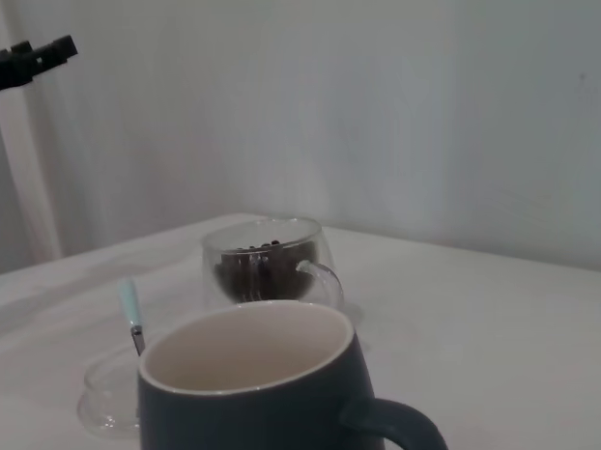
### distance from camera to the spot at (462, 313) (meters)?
0.47 m

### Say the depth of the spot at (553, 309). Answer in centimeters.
46 cm

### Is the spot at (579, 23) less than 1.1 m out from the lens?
Yes

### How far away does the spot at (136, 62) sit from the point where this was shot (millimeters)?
924 mm

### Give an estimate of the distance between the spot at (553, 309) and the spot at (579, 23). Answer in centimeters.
23 cm

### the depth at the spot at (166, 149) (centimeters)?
94 cm

